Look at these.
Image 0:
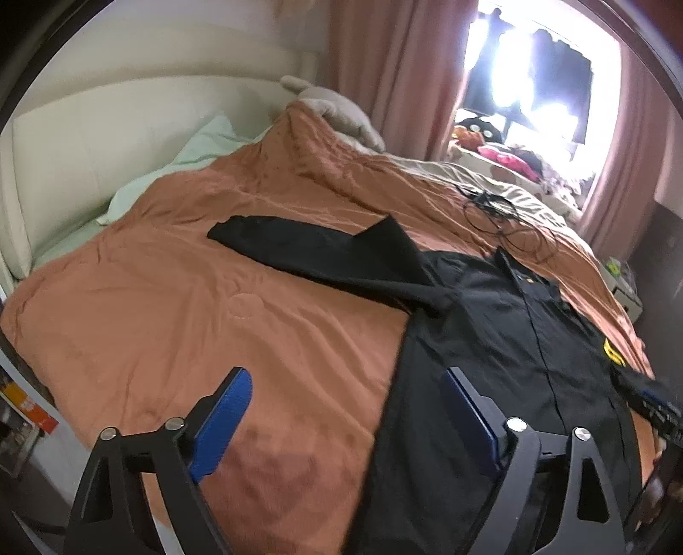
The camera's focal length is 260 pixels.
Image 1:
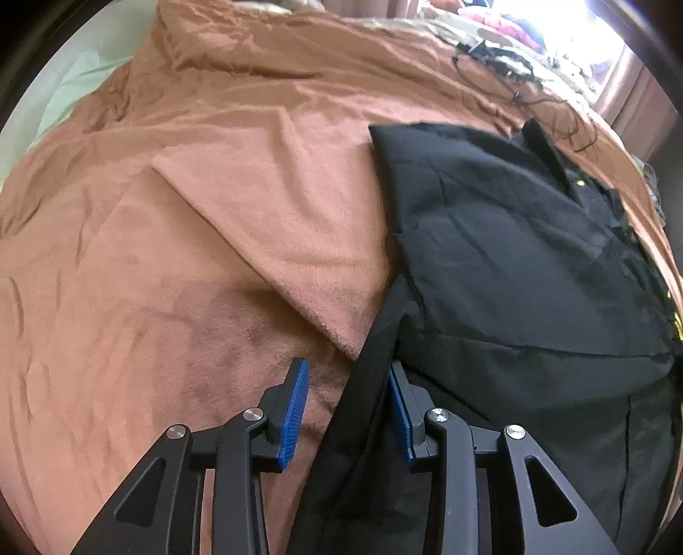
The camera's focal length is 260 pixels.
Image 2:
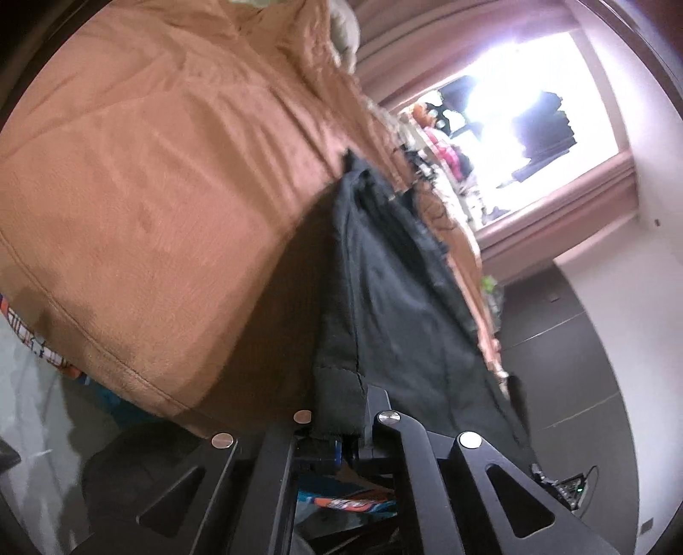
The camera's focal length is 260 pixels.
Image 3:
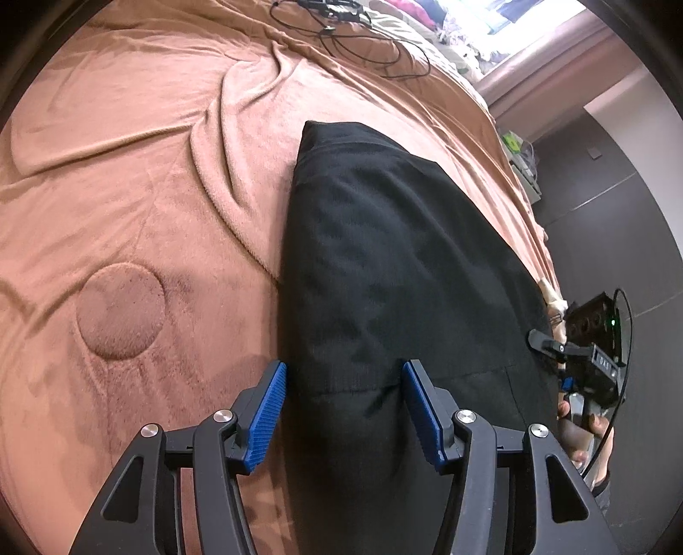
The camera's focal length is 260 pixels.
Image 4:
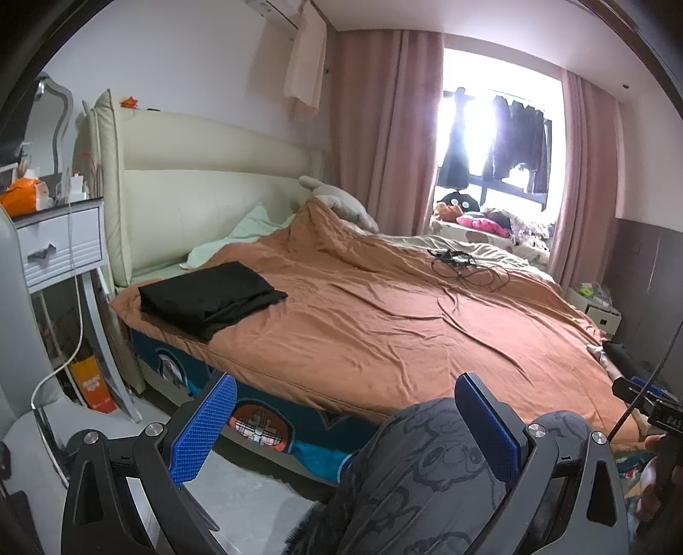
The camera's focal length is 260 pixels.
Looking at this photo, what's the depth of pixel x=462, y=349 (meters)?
0.582 m.
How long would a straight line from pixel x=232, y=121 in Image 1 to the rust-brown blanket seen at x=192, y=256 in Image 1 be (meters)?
0.194 m.
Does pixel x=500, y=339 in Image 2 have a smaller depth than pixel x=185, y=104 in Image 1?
No.
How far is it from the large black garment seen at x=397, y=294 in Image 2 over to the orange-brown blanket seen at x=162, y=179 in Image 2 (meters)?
0.293 m.
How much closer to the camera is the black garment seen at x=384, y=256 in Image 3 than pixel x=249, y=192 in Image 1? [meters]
0.034 m.
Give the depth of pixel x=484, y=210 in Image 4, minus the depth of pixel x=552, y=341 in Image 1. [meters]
1.866 m.
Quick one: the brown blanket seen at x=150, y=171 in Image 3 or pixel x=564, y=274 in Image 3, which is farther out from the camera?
Pixel x=564, y=274 in Image 3.
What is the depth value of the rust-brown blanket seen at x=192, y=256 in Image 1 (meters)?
0.147 m.
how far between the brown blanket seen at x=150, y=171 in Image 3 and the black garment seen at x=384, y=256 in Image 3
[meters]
0.156 m.
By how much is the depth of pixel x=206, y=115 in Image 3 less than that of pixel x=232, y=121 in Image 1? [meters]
0.074 m.
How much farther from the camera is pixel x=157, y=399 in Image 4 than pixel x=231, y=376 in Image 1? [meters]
0.630 m.
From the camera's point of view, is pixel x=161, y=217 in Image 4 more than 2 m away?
No.
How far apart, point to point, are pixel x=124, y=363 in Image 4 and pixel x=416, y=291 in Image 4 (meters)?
1.118 m.
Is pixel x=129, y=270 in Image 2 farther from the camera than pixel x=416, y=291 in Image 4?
No.
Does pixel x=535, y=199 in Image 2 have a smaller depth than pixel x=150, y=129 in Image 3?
No.
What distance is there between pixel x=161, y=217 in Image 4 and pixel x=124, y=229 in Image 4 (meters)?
0.180 m.
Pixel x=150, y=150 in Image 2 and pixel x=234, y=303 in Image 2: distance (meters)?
0.136 m.
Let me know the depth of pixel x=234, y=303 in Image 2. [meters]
0.151 m.
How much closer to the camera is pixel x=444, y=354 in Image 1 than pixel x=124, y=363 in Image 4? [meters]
0.547 m.
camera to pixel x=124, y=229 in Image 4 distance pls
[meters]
0.624 m.
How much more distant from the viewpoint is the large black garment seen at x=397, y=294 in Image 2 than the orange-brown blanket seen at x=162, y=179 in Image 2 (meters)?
0.204 m.
